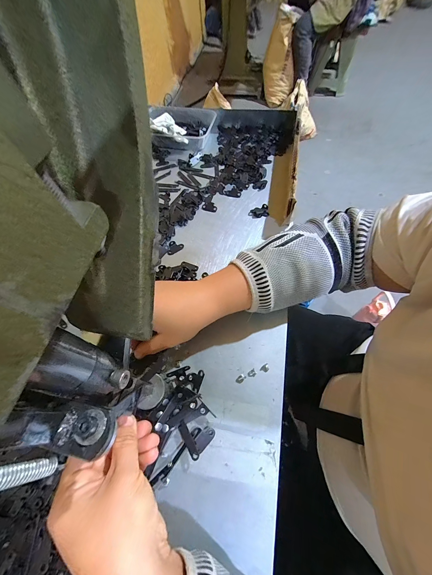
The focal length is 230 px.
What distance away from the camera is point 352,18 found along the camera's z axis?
1.801 meters

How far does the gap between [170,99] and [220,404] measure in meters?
2.813

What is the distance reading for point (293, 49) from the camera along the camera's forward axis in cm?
193.1

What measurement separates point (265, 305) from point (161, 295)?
0.122 meters

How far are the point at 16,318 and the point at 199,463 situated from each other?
25.3 cm

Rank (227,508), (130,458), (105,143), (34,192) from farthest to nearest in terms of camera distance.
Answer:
(227,508) > (130,458) > (105,143) > (34,192)

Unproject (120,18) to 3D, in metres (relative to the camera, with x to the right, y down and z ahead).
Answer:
(-0.034, -0.097, 0.084)

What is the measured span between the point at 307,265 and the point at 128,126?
9.16 inches

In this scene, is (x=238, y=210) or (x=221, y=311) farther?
(x=238, y=210)

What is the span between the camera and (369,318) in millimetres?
938

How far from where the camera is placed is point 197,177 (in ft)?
1.559

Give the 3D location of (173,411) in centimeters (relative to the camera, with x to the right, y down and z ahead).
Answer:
(-4.7, 13.8, 26.0)

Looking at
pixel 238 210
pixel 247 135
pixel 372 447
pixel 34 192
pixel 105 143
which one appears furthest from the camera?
pixel 247 135

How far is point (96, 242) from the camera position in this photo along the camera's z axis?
0.092 metres

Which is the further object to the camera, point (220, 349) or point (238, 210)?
point (238, 210)

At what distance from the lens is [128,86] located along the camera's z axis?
95mm

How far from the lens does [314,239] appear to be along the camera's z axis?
0.284 metres

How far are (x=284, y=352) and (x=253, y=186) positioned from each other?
0.317 meters

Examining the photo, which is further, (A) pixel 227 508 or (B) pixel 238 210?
(B) pixel 238 210

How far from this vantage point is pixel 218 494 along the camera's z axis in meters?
0.230

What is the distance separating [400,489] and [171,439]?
225 millimetres

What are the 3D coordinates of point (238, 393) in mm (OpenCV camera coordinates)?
(27, 123, 273)

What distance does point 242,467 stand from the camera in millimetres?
239
